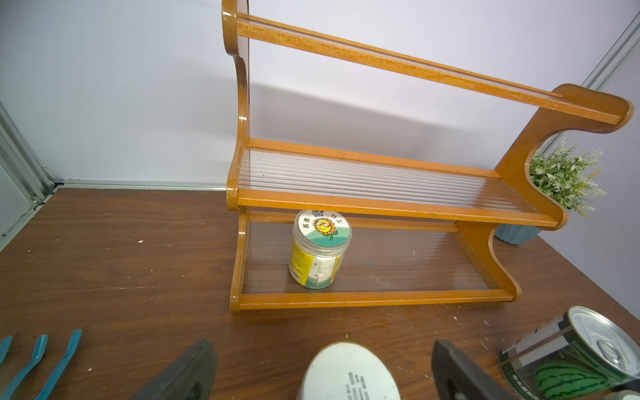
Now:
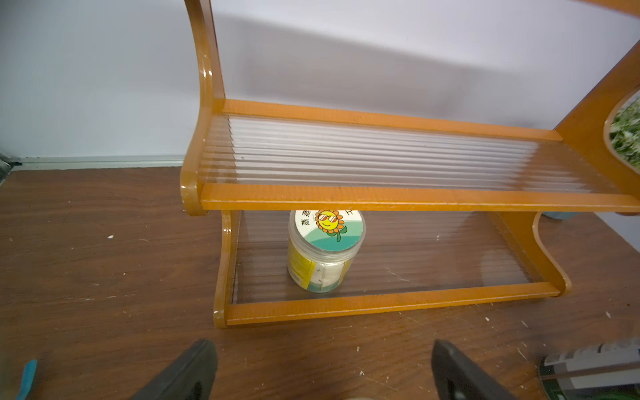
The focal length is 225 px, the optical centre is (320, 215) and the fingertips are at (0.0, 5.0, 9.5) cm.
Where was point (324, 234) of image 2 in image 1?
[320, 234]
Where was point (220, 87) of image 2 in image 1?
[248, 129]
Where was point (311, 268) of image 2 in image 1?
[309, 263]
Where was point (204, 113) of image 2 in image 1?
[239, 143]
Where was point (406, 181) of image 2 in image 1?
[380, 196]
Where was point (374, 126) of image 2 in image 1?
[358, 161]
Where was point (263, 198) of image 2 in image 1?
[279, 199]
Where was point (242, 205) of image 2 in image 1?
[265, 203]
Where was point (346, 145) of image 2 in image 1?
[336, 172]
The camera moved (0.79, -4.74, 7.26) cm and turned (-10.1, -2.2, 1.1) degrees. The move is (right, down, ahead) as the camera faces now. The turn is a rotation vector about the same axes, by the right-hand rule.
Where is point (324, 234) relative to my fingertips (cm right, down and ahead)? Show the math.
Match in image 1: (320, 234)
Lens distortion: small
Without the rotation = (320, 234) rotated by (10.1, 2.2, -1.1) degrees = (329, 194)
Parallax in y = 194 - 234 = -40 px
Pixels from centre = 194 - 215 = -21 px
Depth = (focal length * move down - pixels from centre * move ahead) / parallax = (225 * (-4.74) - (-21) * 7.26) / (-40) = (-1066.5 - (-152.46)) / (-40) = -914.04 / (-40) = 22.9 cm
Right of the camera = (x - centre x) * depth / focal length = (324 - 320) * 22.9 / 225 = 0.4 cm
Down from the camera = (y - centre y) * depth / focal length = (234 - 215) * 22.9 / 225 = 1.9 cm
From the fingertips = (right, down, depth) - fingertips = (0.4, 1.9, 22.9) - (0.0, 5.0, 9.5) = (0.4, -3.1, 13.4) cm
If I closed now, would that point be between the fingertips? no
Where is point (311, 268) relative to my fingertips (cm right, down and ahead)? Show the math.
Match in image 1: (309, 263)
Lens distortion: small
Without the rotation = (309, 263) rotated by (10.1, 2.2, -1.1) degrees = (318, 223)
Parallax in y = 223 - 268 = -45 px
Pixels from centre = 223 - 215 = 8 px
Depth = (focal length * move down - pixels from centre * move ahead) / parallax = (225 * (-4.74) - 8 * 7.26) / (-45) = (-1066.5 - 58.08) / (-45) = -1124.58 / (-45) = 25.0 cm
Right of the camera ~ -1.0 cm
Down from the camera ~ 5.5 cm
From the fingertips = (right, down, depth) - fingertips = (-1.0, 5.5, 25.0) - (0.0, 5.0, 9.5) = (-1.0, 0.5, 15.5) cm
If I closed now, would that point be between the fingertips? no
